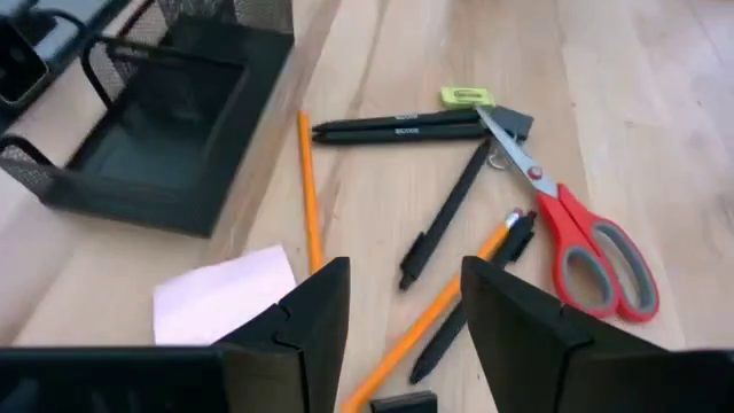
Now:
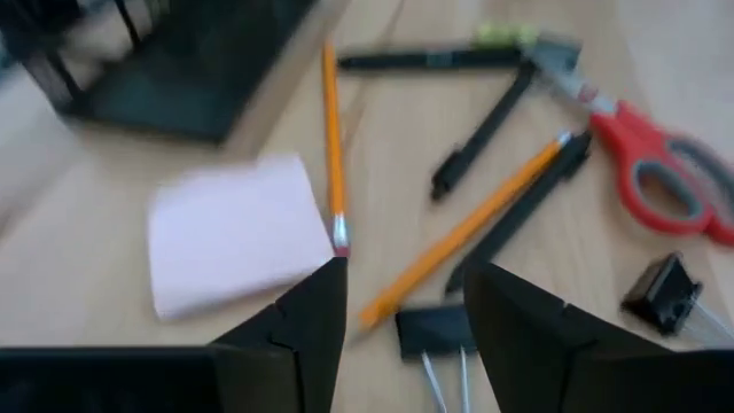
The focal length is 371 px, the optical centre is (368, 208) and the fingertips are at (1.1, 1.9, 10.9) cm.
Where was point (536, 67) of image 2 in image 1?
[492, 140]
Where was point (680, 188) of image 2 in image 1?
[599, 275]
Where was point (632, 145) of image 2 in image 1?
[566, 230]
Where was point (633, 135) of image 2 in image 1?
[568, 220]
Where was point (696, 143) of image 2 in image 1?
[616, 229]
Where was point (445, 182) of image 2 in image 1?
[410, 271]
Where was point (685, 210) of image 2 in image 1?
[601, 297]
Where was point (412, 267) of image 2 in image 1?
[383, 361]
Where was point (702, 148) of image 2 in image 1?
[620, 233]
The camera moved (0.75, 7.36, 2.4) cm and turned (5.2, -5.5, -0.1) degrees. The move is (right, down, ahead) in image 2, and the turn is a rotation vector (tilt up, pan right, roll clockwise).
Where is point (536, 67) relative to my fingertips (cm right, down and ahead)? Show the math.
Same point in image 1: (492, 140)
Lens distortion: small
With the camera's turn undone = (492, 140) rotated by (-5.2, 5.5, 0.1) degrees = (531, 173)
Parallax in y = 173 − 67 = 106 px
Pixels from centre = 173 − 208 = -35 px
Depth = (focal length × move down − pixels from centre × move ahead) / parallax = (371 × 7.36 − (-35) × 2.4) / 106 = (2730.56 − (-84)) / 106 = 2814.56 / 106 = 26.6 cm
Right of the camera ≈ 12.1 cm
Down from the camera ≈ -10.2 cm
From the fingertips = (right, down, depth) − fingertips = (12.1, -10.2, 26.6) − (1.1, 1.9, 10.9) = (11.0, -12.1, 15.7) cm
Between the fingers? no
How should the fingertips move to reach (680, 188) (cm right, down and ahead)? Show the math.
Same point in image 1: (599, 275)
Lens distortion: small
With the camera's turn undone = (599, 275) rotated by (-5.2, 5.5, 0.1) degrees = (658, 317)
Parallax in y = 317 − 188 = 129 px
Pixels from centre = 317 − 208 = 109 px
Depth = (focal length × move down − pixels from centre × move ahead) / parallax = (371 × 7.36 − 109 × 2.4) / 129 = (2730.56 − 261.6) / 129 = 2468.96 / 129 = 19.1 cm
Right of the camera ≈ 16.3 cm
Down from the camera ≈ -1.0 cm
From the fingertips = (right, down, depth) − fingertips = (16.3, -1.0, 19.1) − (1.1, 1.9, 10.9) = (15.2, -2.9, 8.2) cm
Between the fingers? no
